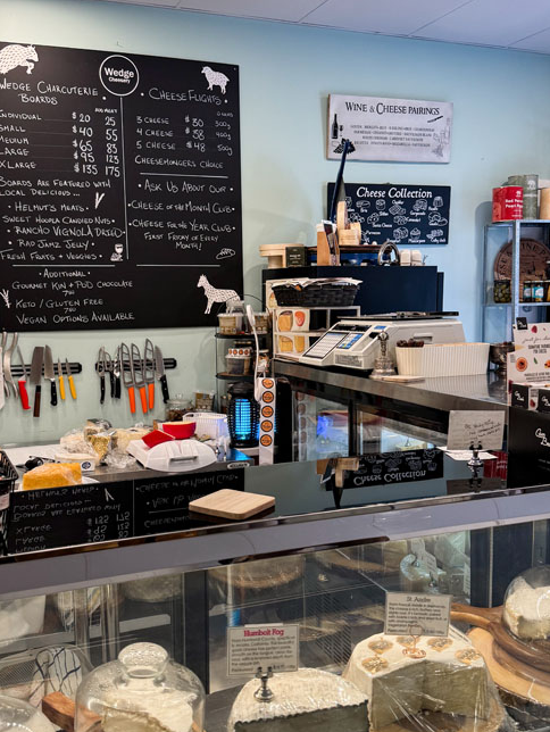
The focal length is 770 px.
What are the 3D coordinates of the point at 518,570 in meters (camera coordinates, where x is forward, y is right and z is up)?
(1.77, 0.55, -0.46)

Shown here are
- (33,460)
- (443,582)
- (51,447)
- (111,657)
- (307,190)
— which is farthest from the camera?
(307,190)

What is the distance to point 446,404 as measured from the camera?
8.00ft

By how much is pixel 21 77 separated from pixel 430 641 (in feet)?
12.6

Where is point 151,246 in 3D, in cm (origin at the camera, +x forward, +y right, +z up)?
(458, -73, 71)

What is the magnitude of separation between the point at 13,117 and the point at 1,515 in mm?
3413

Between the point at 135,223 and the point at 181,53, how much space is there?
3.43ft

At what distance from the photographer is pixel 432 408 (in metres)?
2.54

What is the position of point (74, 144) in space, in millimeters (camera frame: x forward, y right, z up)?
(4348, -1134, 1249)

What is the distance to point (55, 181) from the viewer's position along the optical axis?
430 cm

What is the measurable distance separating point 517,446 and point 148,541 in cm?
107

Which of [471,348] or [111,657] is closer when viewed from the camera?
[111,657]

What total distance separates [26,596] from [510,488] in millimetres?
1029

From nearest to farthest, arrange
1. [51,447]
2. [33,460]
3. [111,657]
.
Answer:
[111,657]
[33,460]
[51,447]

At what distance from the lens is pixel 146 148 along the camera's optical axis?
14.9 feet

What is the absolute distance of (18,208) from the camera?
13.9ft

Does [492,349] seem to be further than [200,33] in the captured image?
No

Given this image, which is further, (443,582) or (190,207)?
(190,207)

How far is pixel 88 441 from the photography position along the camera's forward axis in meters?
3.14

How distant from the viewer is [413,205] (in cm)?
528

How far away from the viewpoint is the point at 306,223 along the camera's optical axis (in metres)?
5.00

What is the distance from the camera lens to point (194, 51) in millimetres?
4626

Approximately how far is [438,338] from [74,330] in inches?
86.8
